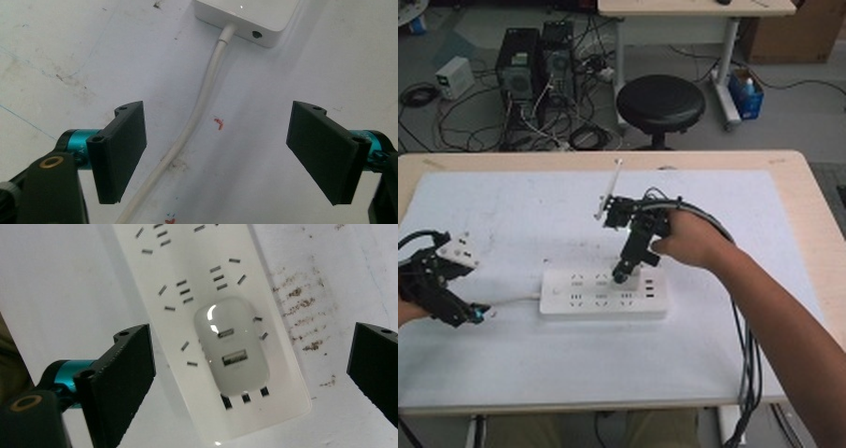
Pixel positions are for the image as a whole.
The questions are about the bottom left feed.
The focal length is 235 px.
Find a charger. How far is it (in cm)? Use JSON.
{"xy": [231, 348], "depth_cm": 16.4}
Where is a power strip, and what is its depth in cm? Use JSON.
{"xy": [177, 266], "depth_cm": 16.0}
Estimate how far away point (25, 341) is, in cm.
20.1
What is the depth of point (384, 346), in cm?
8.6
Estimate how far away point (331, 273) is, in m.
0.183
